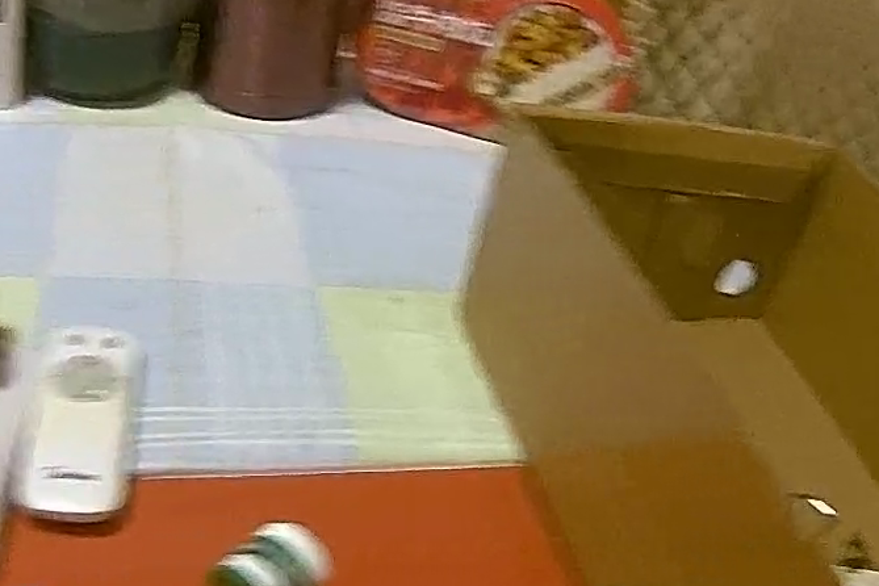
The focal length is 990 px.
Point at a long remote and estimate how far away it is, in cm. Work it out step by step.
Location: (78, 453)
Opposite edges: (36, 418), (132, 431)
Apparent size = √((132 - 36)² + (431 - 418)²) = 97 px
True size ≈ 4.2 cm
Distance from the camera = focal length · true size / apparent size = 990 · 4.2 / 97 = 42.9 cm
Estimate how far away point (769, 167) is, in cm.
50.0
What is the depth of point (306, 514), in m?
0.413
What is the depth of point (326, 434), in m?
0.450
